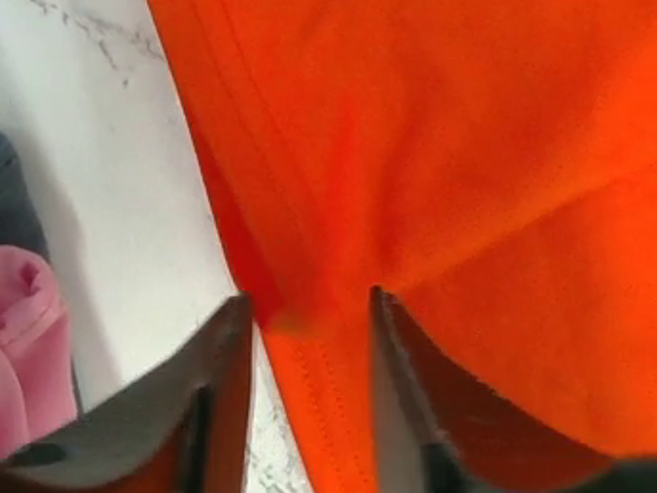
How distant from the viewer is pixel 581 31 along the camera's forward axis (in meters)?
0.191

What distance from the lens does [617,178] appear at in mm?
204

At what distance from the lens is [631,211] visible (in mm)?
209

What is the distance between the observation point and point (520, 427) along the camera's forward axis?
0.277 ft

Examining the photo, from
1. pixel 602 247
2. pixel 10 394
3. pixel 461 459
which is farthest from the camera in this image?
pixel 602 247

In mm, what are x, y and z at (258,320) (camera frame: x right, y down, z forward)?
(-19, 20, 209)

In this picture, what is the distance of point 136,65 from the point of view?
0.194 metres

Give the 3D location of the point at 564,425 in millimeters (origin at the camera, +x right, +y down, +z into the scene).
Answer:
(70, 53, 224)

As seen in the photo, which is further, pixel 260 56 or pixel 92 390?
pixel 92 390

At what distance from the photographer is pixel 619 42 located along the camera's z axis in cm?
19.2

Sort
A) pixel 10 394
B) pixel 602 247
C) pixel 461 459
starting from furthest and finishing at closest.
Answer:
pixel 602 247 → pixel 10 394 → pixel 461 459

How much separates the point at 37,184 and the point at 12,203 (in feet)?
0.040

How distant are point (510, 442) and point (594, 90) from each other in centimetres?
14.1

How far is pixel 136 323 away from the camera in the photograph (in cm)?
21.8

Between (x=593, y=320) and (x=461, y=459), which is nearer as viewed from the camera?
(x=461, y=459)

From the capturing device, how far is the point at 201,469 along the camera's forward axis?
78 mm

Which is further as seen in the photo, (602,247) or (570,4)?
(602,247)

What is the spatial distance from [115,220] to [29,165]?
1.07 inches

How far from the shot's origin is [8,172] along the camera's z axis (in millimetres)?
191

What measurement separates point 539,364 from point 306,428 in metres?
0.070

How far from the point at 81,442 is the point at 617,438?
0.622ft

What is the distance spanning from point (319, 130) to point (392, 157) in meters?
0.020

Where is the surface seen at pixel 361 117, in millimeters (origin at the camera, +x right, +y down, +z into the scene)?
(9, -34, 194)
